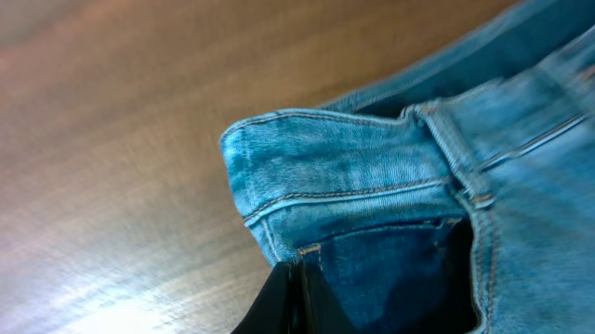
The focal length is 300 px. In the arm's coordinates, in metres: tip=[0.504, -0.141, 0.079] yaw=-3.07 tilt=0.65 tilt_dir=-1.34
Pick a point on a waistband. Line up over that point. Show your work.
Waistband: pixel (309, 156)
Going straight down, the gripper lands at: (312, 256)
Error right in the picture ≈ -0.001 m
Error up in the picture ≈ 0.056 m
Picture right, in the arm's axes = (cos(yaw), sin(yaw)) = (cos(-3.07), sin(-3.07)) = (-0.997, -0.072)
Picture up, in the arm's axes = (-sin(yaw), cos(yaw)) = (0.072, -0.997)
Move = error right * picture right + error up * picture up = -0.001 * (-0.997, -0.072) + 0.056 * (0.072, -0.997) = (0.005, -0.056) m
Goal = tip + move = (0.504, -0.141) + (0.005, -0.056) = (0.509, -0.197) m
Distance to move = sqrt(0.005^2 + (-0.056)^2) = 0.056 m
Lined up before the move (within 0.02 m)? 0.056 >= 0.02, so no
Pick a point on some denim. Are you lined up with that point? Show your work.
Denim: pixel (453, 147)
Going straight down, the gripper lands at: (312, 256)
Error right in the picture ≈ 0.079 m
Error up in the picture ≈ 0.061 m
Picture right, in the arm's axes = (cos(yaw), sin(yaw)) = (cos(-3.07), sin(-3.07)) = (-0.997, -0.072)
Picture up, in the arm's axes = (-sin(yaw), cos(yaw)) = (0.072, -0.997)
Move = error right * picture right + error up * picture up = 0.079 * (-0.997, -0.072) + 0.061 * (0.072, -0.997) = (-0.074, -0.067) m
Goal = tip + move = (0.504, -0.141) + (-0.074, -0.067) = (0.430, -0.208) m
Distance to move = sqrt((-0.074)^2 + (-0.067)^2) = 0.100 m
Lined up (within 0.02 m)? 0.100 >= 0.02, so no
